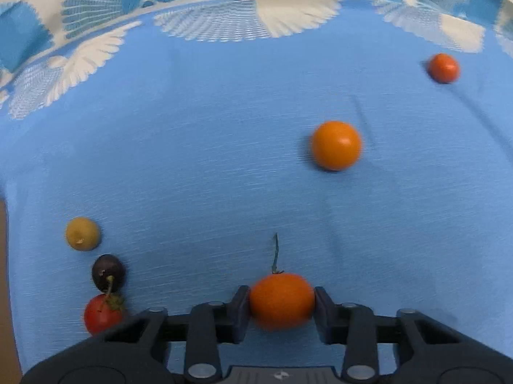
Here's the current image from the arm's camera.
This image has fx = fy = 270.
Q: Moving your eyes upward from the bottom of the picture, which do you hit first: the dark fruit near <108, 267> or the orange fruit near <336, 144>?
A: the dark fruit
Q: Would a hand coming straight in from the left edge of the frame pass the orange fruit near <336, 144>'s horizontal position before reaching the dark fruit near <108, 267>'s?
A: no
Q: After an up-down flip of the picture, where would the orange fruit near <336, 144> sit relative to the red fruit near <104, 311>: left or right?
A: right
Q: Of right or left, which half of the picture lacks the dark fruit near <108, 267>?
A: right
